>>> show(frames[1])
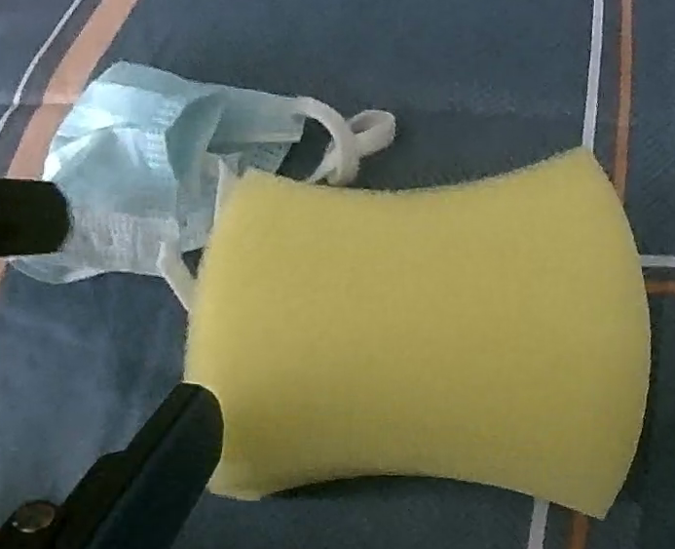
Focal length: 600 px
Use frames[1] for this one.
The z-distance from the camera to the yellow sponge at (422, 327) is 11.3 centimetres.
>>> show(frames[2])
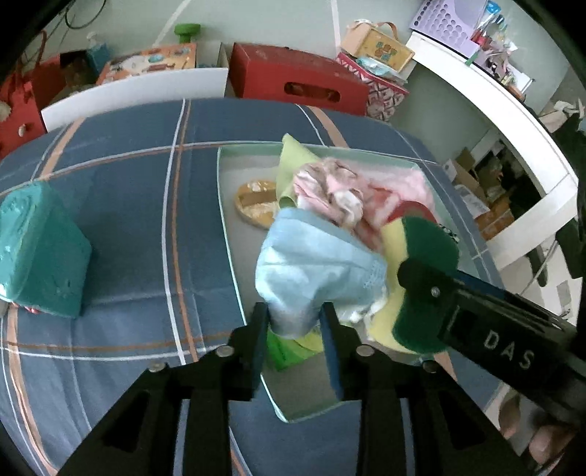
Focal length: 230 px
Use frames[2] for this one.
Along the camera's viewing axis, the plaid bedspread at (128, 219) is 15.9 centimetres out.
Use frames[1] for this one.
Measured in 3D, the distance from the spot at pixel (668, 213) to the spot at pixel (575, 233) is 4.5 centimetres.
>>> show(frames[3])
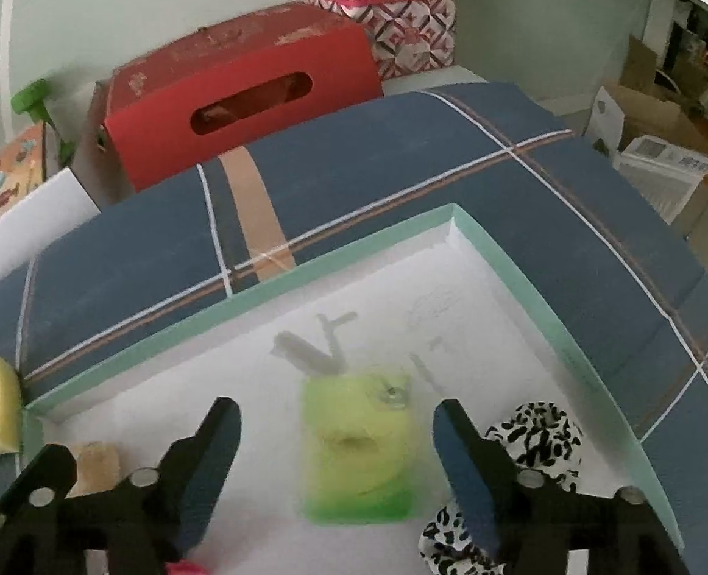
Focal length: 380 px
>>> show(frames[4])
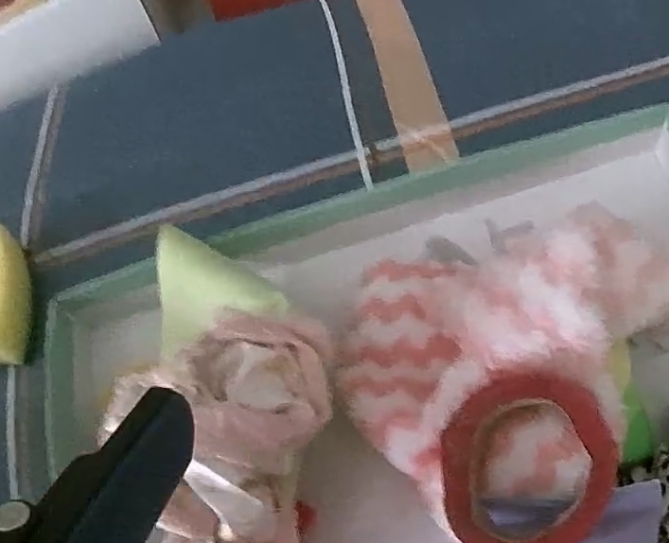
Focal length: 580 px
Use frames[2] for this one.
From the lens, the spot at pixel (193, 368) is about 7.1 centimetres away.
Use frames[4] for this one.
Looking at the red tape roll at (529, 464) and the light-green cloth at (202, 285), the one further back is the light-green cloth.
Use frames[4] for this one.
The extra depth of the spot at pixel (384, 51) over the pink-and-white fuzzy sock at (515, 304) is 14.1 centimetres.
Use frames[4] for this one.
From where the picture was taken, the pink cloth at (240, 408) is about 16.6 centimetres away.
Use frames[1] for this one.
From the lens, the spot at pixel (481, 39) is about 17.2 centimetres away.
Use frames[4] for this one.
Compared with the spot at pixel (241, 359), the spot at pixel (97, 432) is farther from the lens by 5.9 centimetres.
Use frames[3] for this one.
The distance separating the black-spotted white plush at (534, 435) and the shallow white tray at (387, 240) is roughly 12.5 centimetres.
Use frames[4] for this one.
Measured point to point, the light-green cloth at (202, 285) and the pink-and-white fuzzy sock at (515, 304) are 11.4 centimetres apart.
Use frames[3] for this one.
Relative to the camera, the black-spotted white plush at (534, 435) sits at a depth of 12.6 centimetres.
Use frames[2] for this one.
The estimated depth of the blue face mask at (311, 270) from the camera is 11.9 centimetres.
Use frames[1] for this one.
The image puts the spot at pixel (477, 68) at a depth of 16.8 centimetres.
